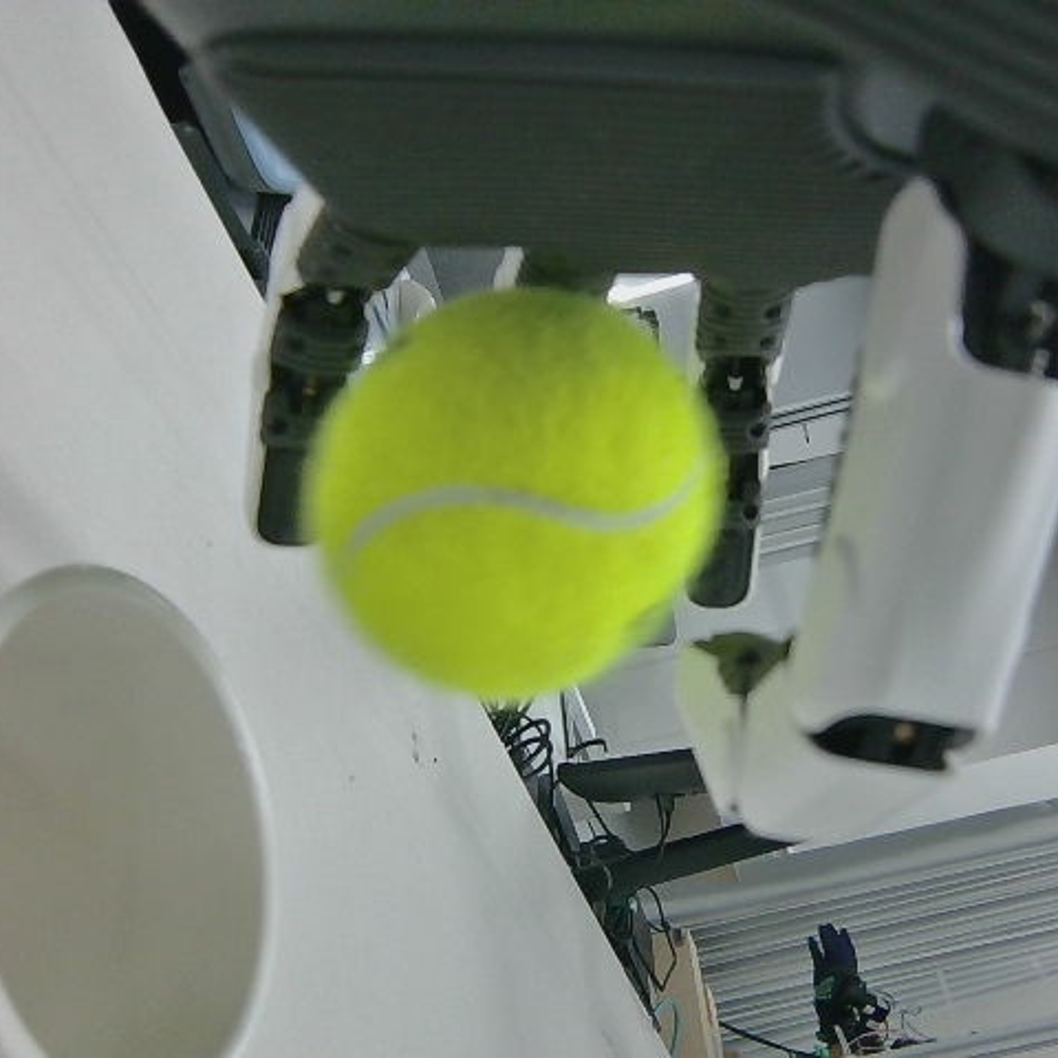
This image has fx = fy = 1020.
Q1. Planning a pinch grasp on the ball: how wide is it? Reply in plain English.
A1. 5.3cm

Q2. What's the depth of the ball in this frame? Reply in plain English.
A2. About 11.8cm.

